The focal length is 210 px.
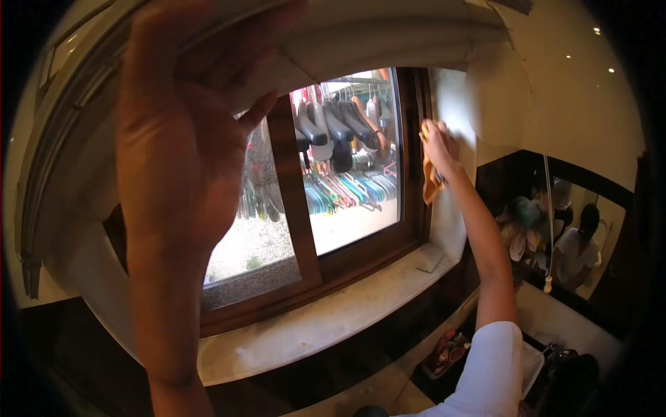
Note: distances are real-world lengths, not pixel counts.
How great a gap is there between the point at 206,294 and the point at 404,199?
19.85 inches

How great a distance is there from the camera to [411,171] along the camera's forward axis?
49.6 centimetres

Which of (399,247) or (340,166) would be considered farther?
(399,247)

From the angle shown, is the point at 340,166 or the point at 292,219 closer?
the point at 292,219

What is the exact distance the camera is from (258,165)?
328 mm

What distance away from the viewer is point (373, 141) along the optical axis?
0.483 metres

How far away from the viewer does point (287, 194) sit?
13.86 inches

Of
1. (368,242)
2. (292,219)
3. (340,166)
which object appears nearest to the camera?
(292,219)

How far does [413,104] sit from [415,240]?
0.364 meters

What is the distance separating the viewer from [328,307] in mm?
423

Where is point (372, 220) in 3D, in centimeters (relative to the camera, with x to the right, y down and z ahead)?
(21.4, 7.4, 98.7)

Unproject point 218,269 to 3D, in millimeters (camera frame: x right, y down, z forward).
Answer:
(-197, 116, 336)

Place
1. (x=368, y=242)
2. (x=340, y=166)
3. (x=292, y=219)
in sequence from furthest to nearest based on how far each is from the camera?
(x=368, y=242) → (x=340, y=166) → (x=292, y=219)

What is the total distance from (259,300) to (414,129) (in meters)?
0.520

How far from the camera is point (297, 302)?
1.399 ft

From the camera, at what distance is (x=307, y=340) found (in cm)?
34.5

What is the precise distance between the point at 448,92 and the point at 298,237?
45.9 cm

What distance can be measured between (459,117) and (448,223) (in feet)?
0.918

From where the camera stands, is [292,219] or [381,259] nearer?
[292,219]

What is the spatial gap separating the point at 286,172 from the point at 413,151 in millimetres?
321

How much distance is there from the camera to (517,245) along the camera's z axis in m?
0.439

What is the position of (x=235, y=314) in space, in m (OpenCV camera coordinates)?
(-0.190, 0.227, 0.373)

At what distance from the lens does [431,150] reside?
380 millimetres
